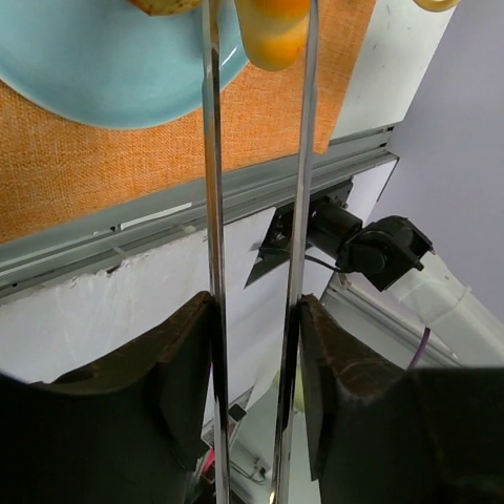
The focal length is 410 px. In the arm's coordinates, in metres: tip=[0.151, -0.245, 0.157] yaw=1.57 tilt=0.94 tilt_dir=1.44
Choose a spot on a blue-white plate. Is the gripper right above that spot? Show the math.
Blue-white plate: at (103, 63)
Where the gripper would land: (36, 152)
Gap right in the image: about 0.047 m
Gap up in the image: about 0.023 m
Image right, in the arm's axes = (cos(yaw), sin(yaw)) = (cos(1.57), sin(1.57)) = (0.001, 1.000)
Image up, in the arm's axes = (-sin(yaw), cos(yaw)) = (-1.000, 0.001)
Move = gap right * image right + gap up * image up = 0.047 * (0.001, 1.000) + 0.023 * (-1.000, 0.001) = (-0.023, 0.047) m
Goal = tip + move = (0.151, -0.245) + (-0.023, 0.047) = (0.128, -0.198) m
Distance to move = sqrt((-0.023)^2 + 0.047^2) = 0.052 m
Lined up (within 0.02 m)? 0.052 >= 0.02, so no
